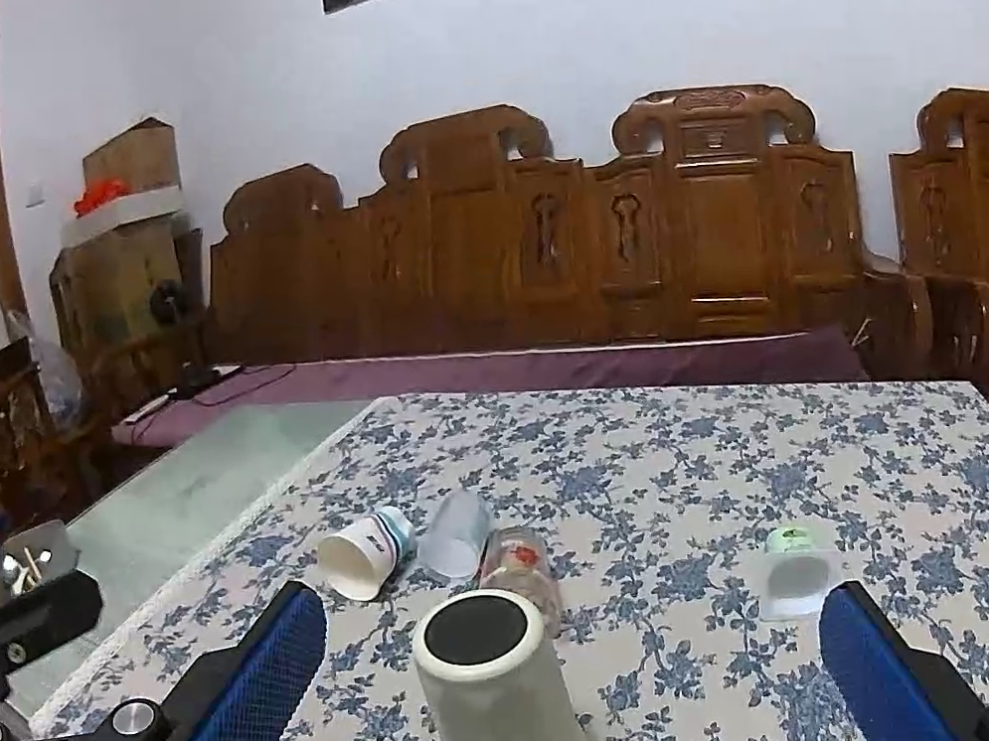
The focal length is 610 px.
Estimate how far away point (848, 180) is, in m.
1.35
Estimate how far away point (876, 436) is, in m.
0.70
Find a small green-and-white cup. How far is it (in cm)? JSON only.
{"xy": [795, 572], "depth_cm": 43.9}
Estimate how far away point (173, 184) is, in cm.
187.5
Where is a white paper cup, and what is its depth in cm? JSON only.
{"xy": [365, 550], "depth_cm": 51.9}
